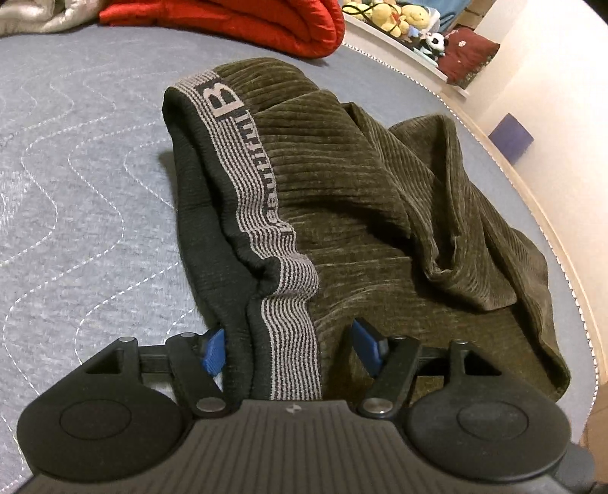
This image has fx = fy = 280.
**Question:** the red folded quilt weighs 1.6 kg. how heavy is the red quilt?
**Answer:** the red quilt weighs 1.6 kg.

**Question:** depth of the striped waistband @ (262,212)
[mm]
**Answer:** ~175 millimetres

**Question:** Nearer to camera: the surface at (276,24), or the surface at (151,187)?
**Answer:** the surface at (151,187)

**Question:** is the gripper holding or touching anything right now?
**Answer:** doesn't look like it's gripping anything

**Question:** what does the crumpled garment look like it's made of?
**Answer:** it looks like ribbed, corduroy-style fabric.

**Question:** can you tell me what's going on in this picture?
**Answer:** a black gripper with blue-tipped fingers is open over a dark olive ribbed garment with a striped waistband, lying on a grey quilted bed with a red folded quilt and some plush toys in the background.

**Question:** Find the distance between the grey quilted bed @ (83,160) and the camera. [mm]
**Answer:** ~170 millimetres

